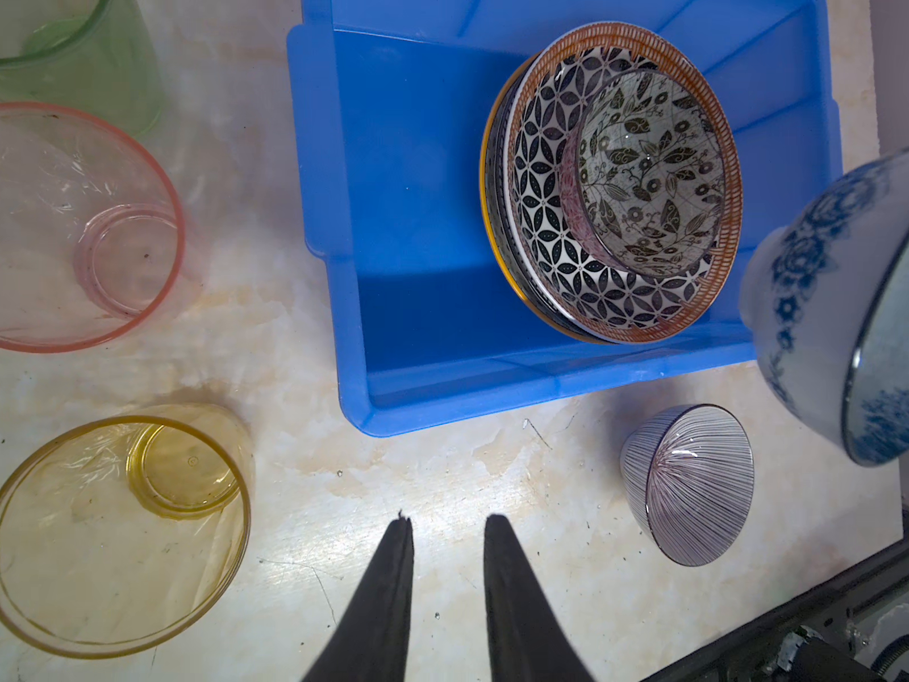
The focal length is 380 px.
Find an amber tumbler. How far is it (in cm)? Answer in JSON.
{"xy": [119, 532], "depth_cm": 19.8}
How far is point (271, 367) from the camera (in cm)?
24.2
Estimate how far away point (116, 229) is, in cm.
21.4
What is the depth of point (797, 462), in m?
0.416
